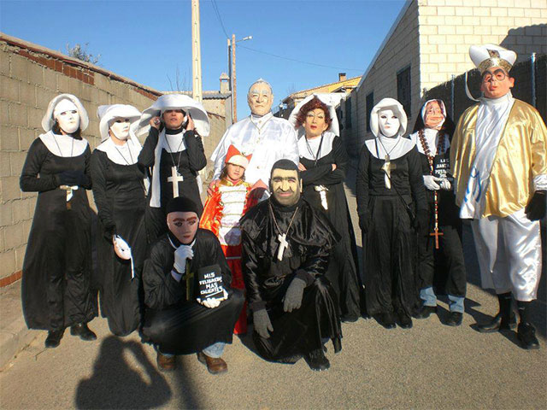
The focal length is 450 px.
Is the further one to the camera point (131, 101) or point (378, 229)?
point (131, 101)

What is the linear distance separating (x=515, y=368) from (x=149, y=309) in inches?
102

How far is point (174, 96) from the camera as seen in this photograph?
12.5 ft

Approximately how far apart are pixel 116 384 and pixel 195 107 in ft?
7.48

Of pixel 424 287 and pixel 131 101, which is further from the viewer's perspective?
pixel 131 101

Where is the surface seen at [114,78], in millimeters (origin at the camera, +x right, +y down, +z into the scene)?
(-2886, -2311, 8125)

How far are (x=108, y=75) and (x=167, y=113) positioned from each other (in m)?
4.67

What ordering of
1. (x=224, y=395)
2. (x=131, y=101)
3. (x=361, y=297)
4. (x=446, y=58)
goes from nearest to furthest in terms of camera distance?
(x=224, y=395), (x=361, y=297), (x=131, y=101), (x=446, y=58)

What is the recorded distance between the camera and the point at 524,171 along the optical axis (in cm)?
347

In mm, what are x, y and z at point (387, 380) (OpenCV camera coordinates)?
(763, 1175, 2986)

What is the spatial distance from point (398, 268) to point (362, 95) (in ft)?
52.9

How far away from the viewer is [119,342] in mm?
3717

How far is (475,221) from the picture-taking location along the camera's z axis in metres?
3.73

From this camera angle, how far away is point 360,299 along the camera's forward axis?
4.18 metres

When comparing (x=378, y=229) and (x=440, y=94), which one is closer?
(x=378, y=229)

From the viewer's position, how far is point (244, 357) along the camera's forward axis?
342 centimetres

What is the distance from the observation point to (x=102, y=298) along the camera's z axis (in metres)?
3.97

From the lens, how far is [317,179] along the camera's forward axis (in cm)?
412

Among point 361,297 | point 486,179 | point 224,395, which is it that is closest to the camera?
point 224,395

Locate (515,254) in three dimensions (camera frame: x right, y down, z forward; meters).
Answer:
(1.88, 0.38, 3.46)

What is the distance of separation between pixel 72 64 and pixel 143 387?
520 centimetres

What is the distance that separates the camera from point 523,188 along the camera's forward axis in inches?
136

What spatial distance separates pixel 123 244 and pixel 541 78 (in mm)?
6350
